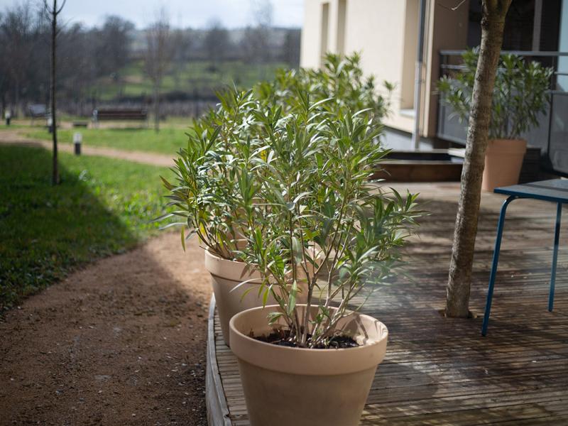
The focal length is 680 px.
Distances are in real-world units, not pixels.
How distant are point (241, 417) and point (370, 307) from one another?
54.1 inches

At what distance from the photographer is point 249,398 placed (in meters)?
2.20

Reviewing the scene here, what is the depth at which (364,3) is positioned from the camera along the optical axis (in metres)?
13.3

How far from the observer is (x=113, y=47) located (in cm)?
1822

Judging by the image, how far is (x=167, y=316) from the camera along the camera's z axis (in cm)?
489

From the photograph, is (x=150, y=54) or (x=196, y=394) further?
(x=150, y=54)

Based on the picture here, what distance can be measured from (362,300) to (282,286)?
4.79 ft

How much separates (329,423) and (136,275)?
400 cm

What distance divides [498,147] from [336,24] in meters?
9.56

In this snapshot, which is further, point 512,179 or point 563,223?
point 512,179

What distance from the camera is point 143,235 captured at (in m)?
7.27

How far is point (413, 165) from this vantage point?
7219 mm

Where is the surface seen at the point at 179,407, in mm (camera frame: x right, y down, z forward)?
(-517, 970, 3381)

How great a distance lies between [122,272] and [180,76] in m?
17.9

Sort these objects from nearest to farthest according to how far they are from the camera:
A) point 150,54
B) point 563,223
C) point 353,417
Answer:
1. point 353,417
2. point 563,223
3. point 150,54

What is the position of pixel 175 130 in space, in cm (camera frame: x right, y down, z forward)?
(-306, -232, 1923)

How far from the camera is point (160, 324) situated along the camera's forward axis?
4703 millimetres

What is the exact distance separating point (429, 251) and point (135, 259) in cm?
288

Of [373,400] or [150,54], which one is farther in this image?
[150,54]

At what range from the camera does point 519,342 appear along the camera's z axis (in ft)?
10.3

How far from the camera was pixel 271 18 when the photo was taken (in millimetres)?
24312

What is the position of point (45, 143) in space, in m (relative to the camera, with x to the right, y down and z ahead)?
(-4.96, -1.44, 14.10)

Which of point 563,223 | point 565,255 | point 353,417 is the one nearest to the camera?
point 353,417
